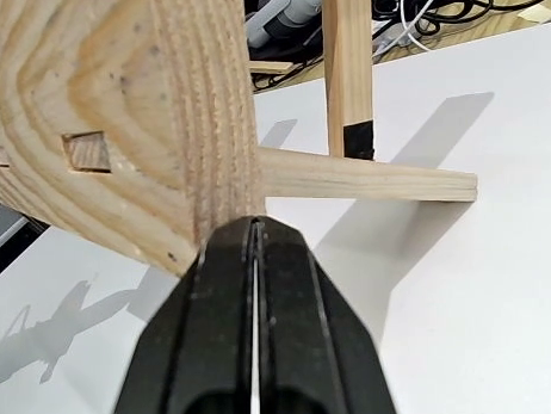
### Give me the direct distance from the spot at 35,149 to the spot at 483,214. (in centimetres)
25.8 centimetres

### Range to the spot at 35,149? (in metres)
0.164 metres

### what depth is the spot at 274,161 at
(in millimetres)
128 millimetres

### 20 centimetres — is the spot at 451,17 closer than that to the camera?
no

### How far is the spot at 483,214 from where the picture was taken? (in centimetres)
23.9 centimetres

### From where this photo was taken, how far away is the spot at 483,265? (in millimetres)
214 millimetres

